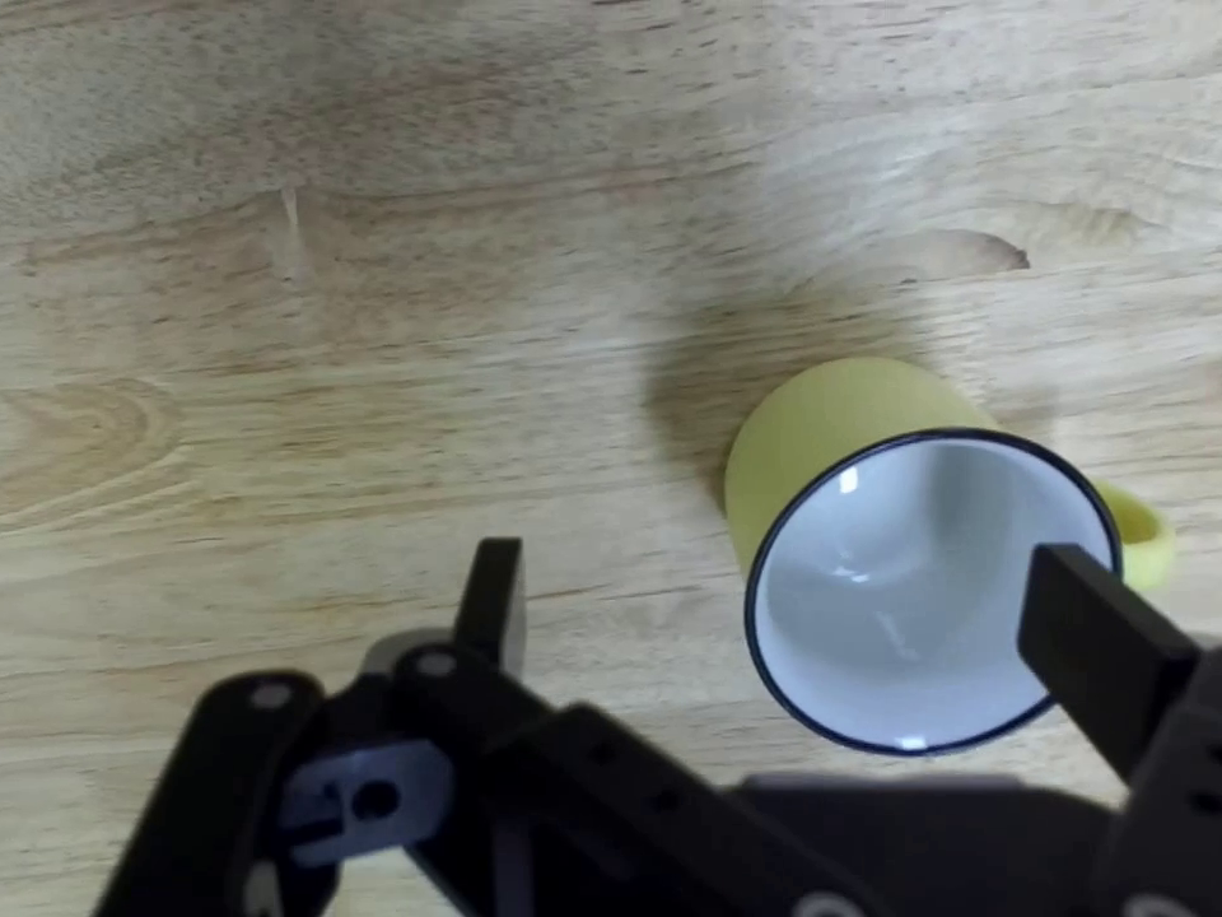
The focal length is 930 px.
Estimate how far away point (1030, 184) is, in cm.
28.2
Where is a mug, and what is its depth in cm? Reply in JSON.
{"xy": [896, 504], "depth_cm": 31.6}
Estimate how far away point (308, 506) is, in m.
0.320
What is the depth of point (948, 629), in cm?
28.8
